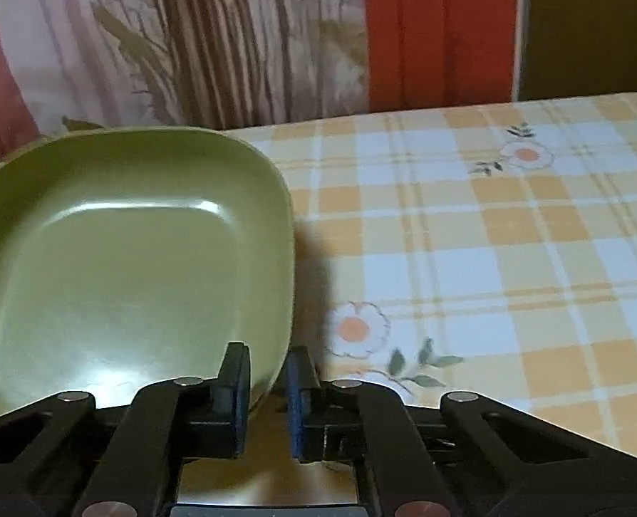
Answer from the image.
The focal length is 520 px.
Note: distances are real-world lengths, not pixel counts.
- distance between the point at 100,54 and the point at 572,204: 333mm
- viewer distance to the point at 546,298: 202mm
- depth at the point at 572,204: 240mm
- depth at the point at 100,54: 358mm
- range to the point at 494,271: 215mm
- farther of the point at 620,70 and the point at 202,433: the point at 620,70
